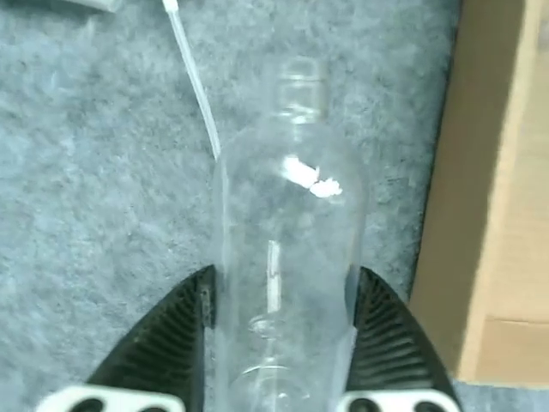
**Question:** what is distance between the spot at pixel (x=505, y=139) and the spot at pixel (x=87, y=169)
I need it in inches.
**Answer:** Approximately 5.2 in

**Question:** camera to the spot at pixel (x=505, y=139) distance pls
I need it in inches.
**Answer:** Approximately 4.0 in

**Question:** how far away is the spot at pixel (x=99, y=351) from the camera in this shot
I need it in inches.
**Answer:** Approximately 6.0 in

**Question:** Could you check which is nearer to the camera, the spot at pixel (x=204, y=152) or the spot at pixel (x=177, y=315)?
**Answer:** The spot at pixel (x=177, y=315)

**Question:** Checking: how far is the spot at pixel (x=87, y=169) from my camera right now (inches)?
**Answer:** Approximately 5.5 in

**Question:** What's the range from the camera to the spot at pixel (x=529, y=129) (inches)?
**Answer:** Approximately 5.6 in

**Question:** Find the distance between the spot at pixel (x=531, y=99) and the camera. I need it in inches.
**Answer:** Approximately 5.5 in

